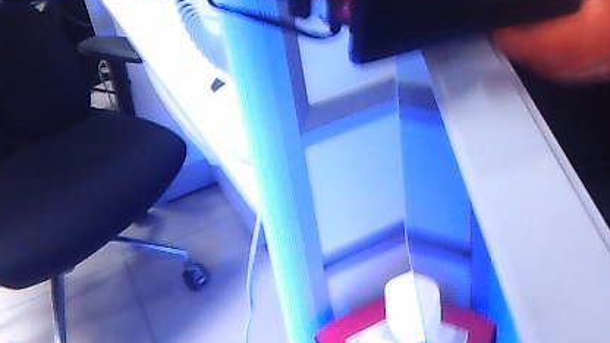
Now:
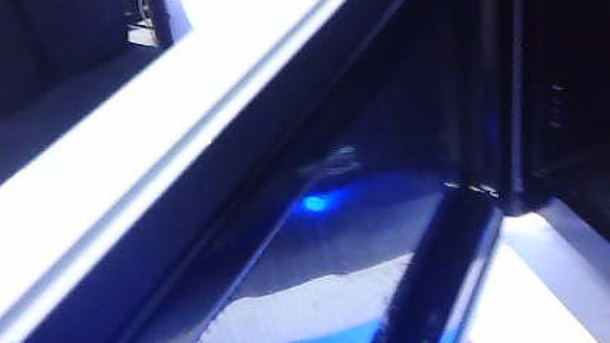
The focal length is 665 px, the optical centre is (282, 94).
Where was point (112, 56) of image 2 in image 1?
[76, 121]
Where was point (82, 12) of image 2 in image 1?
[46, 82]
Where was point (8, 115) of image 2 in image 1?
out of view
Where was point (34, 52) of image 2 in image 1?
out of view
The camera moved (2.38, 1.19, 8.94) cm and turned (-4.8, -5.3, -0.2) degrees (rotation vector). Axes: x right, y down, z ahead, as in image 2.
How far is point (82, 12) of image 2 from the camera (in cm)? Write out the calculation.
Same point in image 1: (46, 82)
Lens distortion: small
Without the rotation = (46, 82) rotated by (4.8, 5.3, 0.2) degrees = (112, 26)
Disparity in x = 112 - 82 = 30 px
Pixels from centre = 112 - 282 = -170 px
Depth = (focal length * move right - pixels from centre * move ahead) / disparity = (665 * 2.38 - (-170) * 8.94) / 30 = (1582.7 - (-1519.8)) / 30 = 3102.5 / 30 = 103.4 cm
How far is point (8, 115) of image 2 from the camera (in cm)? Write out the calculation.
Same point in image 1: out of view, so can't triangulate
Estimated depth: about 96.7 cm
